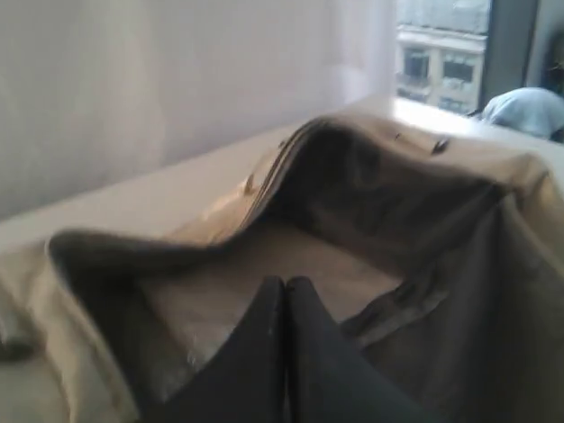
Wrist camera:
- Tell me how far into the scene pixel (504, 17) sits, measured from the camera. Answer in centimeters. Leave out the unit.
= 207.7
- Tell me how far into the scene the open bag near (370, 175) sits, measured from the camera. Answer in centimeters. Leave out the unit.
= 44.2
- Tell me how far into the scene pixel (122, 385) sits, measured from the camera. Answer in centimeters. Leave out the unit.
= 25.0
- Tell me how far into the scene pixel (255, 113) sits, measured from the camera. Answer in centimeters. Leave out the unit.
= 87.7
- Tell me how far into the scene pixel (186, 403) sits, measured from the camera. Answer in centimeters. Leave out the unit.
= 6.5
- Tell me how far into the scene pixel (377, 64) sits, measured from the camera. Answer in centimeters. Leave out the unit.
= 104.8
